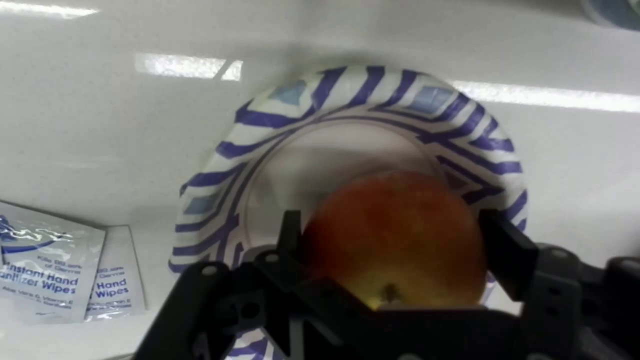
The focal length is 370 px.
**Question:** Quick one: depth of the point at 332,274, in centimetres? Return JSON.
**Answer:** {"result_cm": 13}

**Question:** Range to the small round white plate at 345,95, in centimetres? Return JSON.
**Answer:** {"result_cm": 12}

**Question:** Identify whichever of the point at 261,342 and the point at 600,279 lies farther from the camera. Return JSON.
**Answer:** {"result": "point at 261,342"}

**Question:** Find the distance between the point at 561,102 and the camera. Give it in centimetres. Return JSON.
**Answer:** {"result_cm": 17}

**Question:** how far away is the point at 98,199 from the camera in this shot
Give it in centimetres. Return JSON.
**Answer:** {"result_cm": 16}

